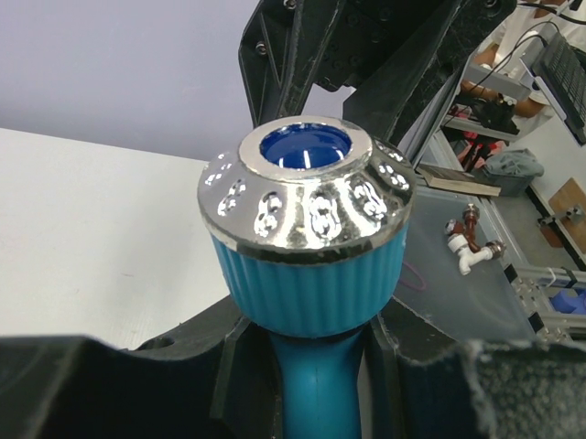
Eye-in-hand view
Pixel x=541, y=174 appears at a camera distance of 251 cm.
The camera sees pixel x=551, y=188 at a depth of 246 cm.
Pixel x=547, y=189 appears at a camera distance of 250 cm.
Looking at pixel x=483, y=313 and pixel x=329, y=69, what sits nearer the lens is pixel x=329, y=69.
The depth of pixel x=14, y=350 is 4 cm.
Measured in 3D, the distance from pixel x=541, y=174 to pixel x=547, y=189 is 11 cm.
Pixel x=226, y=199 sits 7 cm from the camera.
